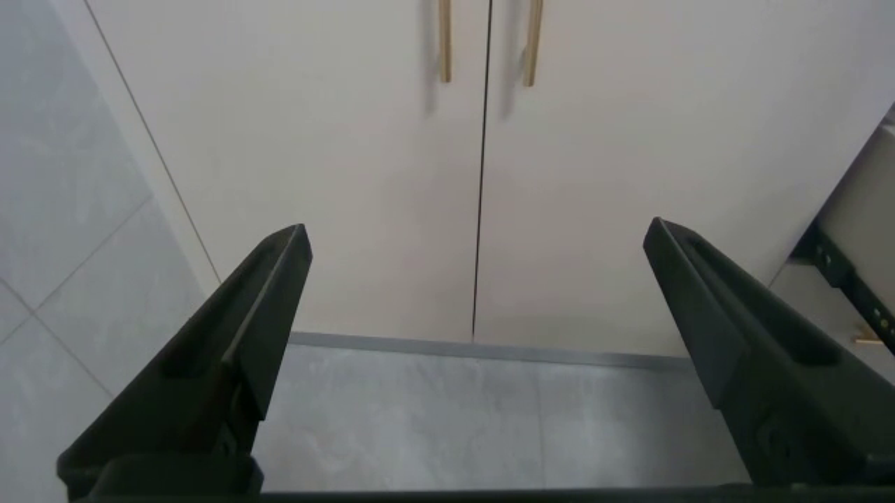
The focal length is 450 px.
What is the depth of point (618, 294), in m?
0.687
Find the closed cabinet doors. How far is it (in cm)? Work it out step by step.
Pixel: (628, 166)
Opposite edges: (485, 178), (839, 178)
Apparent size = 839 - 485 = 354 px
Physical size ~ 41.7 cm
Distance from the camera = focal length * physical size / apparent size = 450 * 41.7 / 354 = 53.0 cm
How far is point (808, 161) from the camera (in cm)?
51.2
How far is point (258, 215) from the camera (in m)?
0.620
